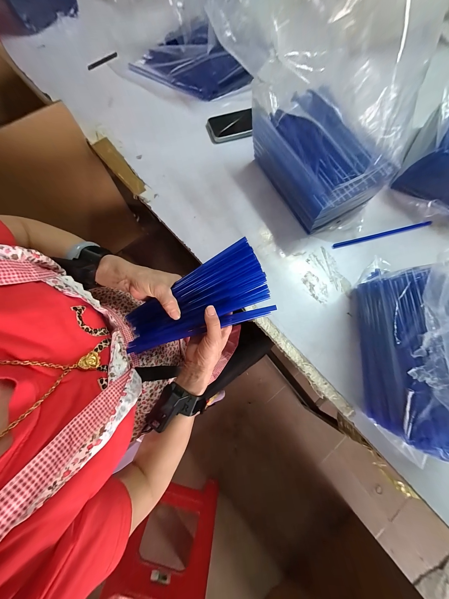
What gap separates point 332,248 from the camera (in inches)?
16.95

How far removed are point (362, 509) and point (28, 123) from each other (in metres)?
1.910

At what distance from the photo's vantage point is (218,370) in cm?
47.2

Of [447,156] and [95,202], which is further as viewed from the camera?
[95,202]

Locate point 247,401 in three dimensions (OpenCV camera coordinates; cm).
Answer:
(12.6, 55.3, 102.4)

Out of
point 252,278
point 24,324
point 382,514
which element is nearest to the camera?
point 24,324

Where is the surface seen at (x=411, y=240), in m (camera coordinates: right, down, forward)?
(0.432, -0.137, 0.436)

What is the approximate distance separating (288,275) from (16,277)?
413 millimetres

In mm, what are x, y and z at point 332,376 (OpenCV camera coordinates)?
(204, 146, 356)

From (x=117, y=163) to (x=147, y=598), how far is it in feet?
3.866

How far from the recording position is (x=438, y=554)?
0.924m

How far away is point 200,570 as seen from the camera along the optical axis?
23.29 inches

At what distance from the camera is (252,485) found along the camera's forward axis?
0.850 meters

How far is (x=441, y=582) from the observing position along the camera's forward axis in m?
0.881

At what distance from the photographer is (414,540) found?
3.214 ft

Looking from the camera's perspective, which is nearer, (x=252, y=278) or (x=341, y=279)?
(x=252, y=278)

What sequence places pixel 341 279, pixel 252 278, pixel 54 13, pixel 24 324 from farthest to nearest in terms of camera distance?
pixel 54 13 → pixel 341 279 → pixel 252 278 → pixel 24 324

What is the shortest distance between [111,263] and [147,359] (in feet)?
0.581

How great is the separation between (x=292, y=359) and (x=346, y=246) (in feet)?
0.937

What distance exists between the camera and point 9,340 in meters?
0.164

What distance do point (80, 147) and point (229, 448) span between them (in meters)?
1.386

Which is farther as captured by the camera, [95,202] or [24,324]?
[95,202]

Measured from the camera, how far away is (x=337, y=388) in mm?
354
